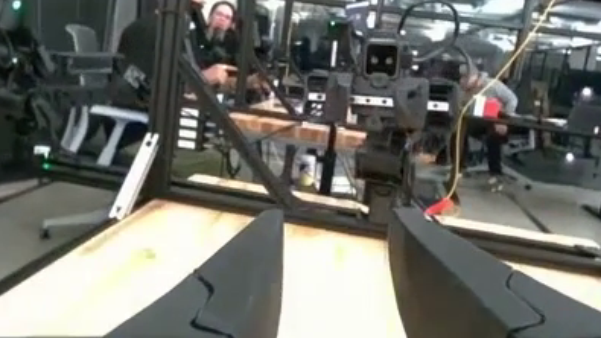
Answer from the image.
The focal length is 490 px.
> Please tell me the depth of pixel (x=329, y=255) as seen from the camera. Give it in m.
roughly 0.683 m
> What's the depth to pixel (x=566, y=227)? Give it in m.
roughly 3.798 m
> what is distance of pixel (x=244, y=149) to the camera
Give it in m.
roughly 0.770 m
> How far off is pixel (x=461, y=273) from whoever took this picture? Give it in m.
roughly 0.075 m
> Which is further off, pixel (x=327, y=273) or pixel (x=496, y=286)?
pixel (x=327, y=273)
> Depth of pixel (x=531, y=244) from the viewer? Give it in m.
roughly 0.794 m
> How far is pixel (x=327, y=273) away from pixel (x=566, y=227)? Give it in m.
roughly 3.762 m
